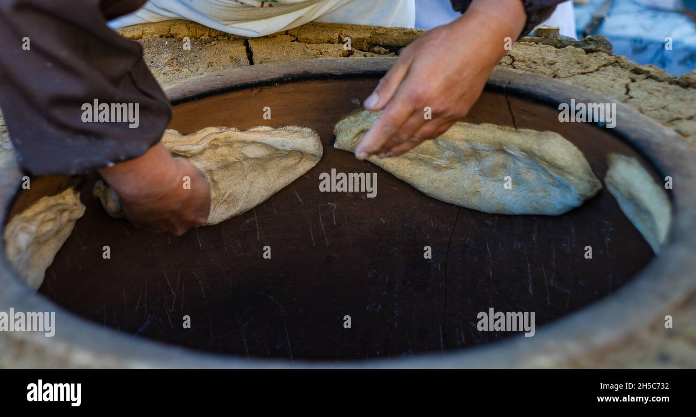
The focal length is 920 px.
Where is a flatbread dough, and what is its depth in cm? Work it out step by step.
Pixel: (488, 167)
Edges: (335, 142), (600, 186)
Apparent size = sqrt((600 - 335)^2 + (186 - 142)^2) = 269 px
Physical size ≈ 30.0 cm
Depth = focal length * physical size / apparent size = 920 * 30.0 / 269 = 102.6 cm
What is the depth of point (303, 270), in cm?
111.4
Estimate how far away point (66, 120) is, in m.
0.736
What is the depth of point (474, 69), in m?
0.868
